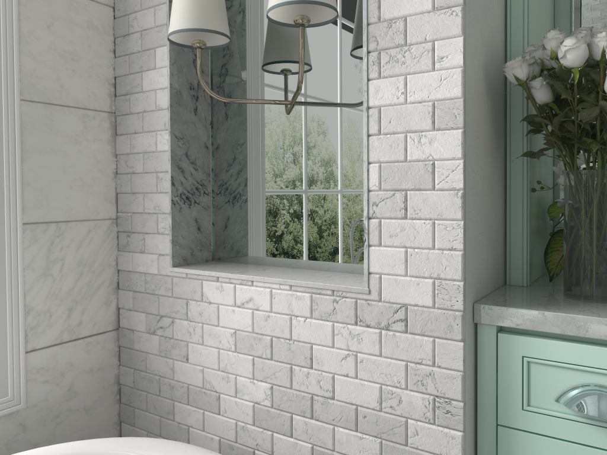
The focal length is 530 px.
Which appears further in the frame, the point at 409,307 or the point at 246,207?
the point at 246,207

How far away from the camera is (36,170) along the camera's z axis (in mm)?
1591

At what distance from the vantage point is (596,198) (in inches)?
47.2

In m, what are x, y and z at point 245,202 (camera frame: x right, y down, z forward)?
(-0.19, -0.01, 1.73)

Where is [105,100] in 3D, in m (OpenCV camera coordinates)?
(-0.67, -0.36, 1.79)

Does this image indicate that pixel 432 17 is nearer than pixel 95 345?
Yes

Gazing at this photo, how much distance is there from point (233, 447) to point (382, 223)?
0.83 meters

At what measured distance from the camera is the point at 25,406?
1562 millimetres

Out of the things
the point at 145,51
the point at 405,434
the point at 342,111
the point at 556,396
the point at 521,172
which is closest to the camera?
the point at 556,396

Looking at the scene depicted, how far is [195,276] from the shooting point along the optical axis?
1.62m

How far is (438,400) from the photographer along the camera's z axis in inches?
46.8

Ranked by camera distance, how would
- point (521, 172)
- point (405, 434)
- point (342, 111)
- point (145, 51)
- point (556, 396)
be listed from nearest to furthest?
1. point (556, 396)
2. point (405, 434)
3. point (521, 172)
4. point (342, 111)
5. point (145, 51)

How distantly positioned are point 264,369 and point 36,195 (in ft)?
2.83

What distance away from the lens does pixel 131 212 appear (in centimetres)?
179

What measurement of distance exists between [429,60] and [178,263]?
3.28 feet

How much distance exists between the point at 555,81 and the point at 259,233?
95 centimetres

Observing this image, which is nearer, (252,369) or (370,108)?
(370,108)

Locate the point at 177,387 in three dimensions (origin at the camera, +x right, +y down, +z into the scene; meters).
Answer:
(-0.40, 0.58, 1.67)

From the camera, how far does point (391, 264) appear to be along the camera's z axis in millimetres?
1246

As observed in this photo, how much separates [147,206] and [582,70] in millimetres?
1305

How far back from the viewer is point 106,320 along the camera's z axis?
1.80 m

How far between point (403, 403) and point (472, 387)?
0.53 feet

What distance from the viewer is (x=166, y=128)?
65.9 inches
